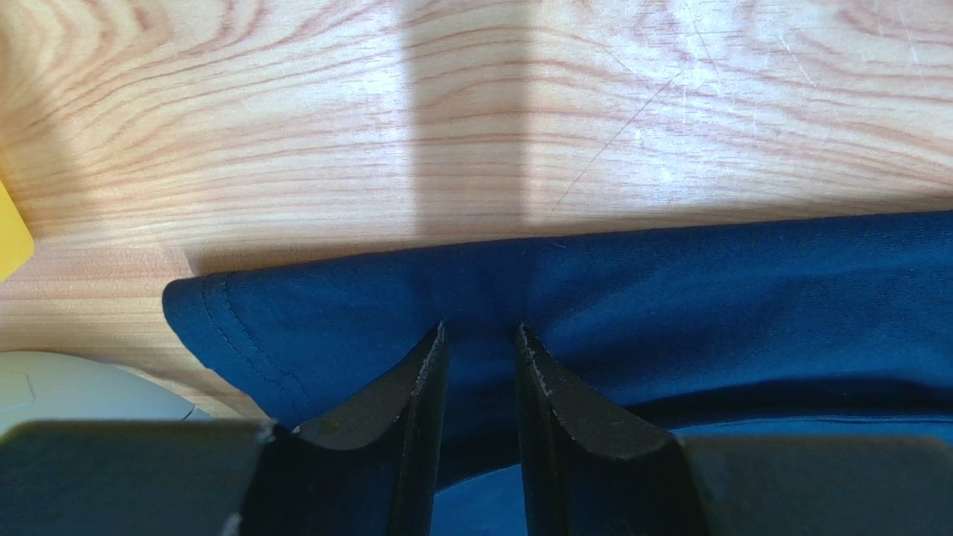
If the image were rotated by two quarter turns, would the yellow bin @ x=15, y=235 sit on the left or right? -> right
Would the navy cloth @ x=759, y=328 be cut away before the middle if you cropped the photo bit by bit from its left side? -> no
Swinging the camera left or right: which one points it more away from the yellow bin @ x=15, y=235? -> right
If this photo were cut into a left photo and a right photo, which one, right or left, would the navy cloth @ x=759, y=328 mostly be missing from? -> left
